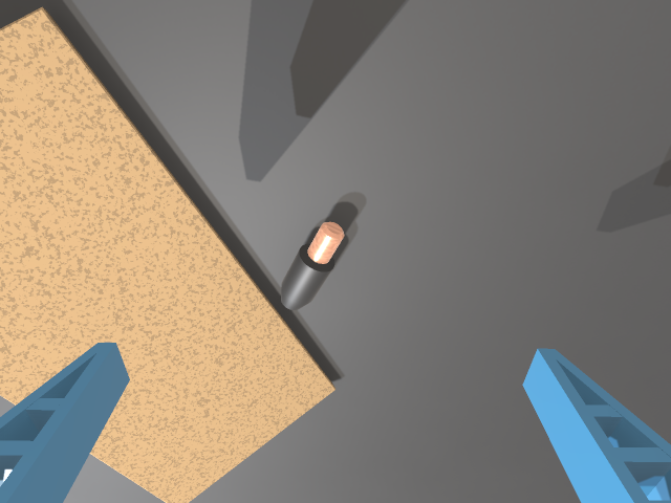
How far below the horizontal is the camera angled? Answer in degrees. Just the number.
53
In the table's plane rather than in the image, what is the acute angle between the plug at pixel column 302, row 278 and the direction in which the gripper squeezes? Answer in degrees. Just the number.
66
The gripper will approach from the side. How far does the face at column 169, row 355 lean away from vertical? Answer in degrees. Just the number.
57
